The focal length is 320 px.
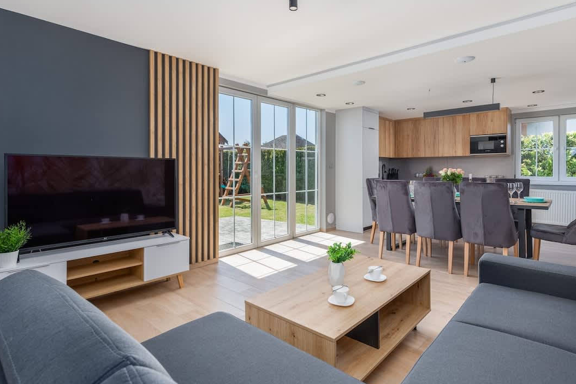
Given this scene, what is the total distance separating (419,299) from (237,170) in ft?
9.56

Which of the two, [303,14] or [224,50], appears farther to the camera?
[224,50]

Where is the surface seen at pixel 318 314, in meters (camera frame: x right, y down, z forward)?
(0.17, 0.67, 1.77)

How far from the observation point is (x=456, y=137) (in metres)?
6.33

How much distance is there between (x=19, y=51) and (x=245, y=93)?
2.51 m

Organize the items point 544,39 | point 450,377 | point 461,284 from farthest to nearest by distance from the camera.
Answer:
point 461,284
point 544,39
point 450,377

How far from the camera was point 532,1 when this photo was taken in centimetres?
236

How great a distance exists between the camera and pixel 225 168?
437 cm

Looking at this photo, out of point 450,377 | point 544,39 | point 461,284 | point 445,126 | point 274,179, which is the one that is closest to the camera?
point 450,377

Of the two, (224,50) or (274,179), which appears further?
(274,179)

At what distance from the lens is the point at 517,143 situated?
239 inches

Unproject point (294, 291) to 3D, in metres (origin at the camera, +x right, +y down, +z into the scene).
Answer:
(0.04, 0.65, 2.10)

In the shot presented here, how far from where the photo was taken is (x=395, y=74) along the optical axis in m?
3.81

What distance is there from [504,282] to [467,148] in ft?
16.1

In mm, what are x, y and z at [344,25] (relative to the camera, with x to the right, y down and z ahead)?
(498, -1469, 2812)

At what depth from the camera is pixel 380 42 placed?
319cm

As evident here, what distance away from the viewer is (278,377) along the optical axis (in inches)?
44.6

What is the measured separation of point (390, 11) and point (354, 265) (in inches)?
81.5

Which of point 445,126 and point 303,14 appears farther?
point 445,126

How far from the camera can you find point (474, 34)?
284cm

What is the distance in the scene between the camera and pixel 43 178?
2.61 meters

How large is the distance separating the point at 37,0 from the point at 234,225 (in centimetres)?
307

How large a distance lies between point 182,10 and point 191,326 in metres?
2.36
